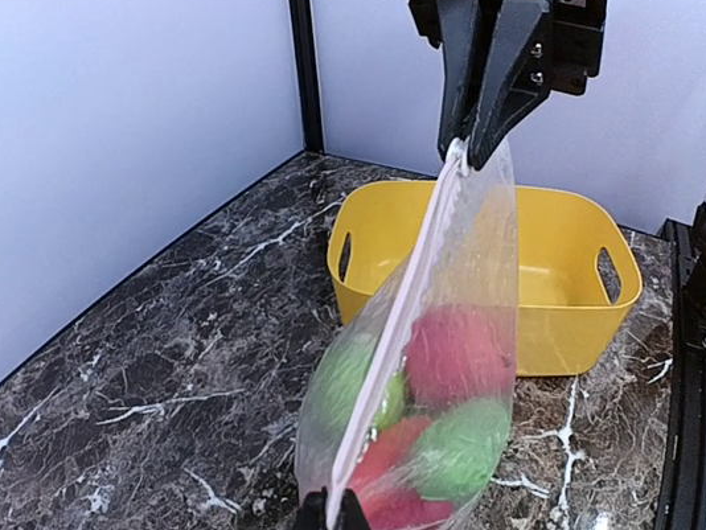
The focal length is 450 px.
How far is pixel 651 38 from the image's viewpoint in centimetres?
54.0

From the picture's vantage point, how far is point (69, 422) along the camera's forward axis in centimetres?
40.9

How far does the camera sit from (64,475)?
0.358 meters

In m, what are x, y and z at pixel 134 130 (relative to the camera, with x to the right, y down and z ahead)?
(-0.310, -0.194, 0.576)

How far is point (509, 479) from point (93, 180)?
60.7 cm

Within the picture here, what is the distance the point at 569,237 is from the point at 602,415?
22.4 centimetres

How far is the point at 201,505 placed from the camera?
0.347 m

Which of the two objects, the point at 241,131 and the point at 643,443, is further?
the point at 241,131

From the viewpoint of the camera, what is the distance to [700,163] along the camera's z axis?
594 millimetres

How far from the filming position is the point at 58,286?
1.729ft

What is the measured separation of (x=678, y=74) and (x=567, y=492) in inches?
24.66

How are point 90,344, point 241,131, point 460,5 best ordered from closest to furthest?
point 460,5
point 90,344
point 241,131

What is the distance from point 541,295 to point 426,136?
1.396 feet

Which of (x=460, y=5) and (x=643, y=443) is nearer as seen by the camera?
(x=460, y=5)

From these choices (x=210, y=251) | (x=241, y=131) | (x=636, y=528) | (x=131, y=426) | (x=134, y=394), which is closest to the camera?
(x=636, y=528)

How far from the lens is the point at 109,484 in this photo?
0.356 meters

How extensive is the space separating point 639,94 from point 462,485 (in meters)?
0.692

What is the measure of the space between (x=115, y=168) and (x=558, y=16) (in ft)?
1.892

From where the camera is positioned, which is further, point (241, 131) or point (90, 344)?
point (241, 131)

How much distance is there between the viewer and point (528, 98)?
0.208 meters

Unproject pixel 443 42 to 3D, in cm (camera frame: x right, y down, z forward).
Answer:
(4.3, -10.1, 18.8)

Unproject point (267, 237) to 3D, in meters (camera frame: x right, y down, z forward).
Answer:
(-0.126, -0.041, 0.665)

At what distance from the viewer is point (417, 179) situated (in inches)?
31.18
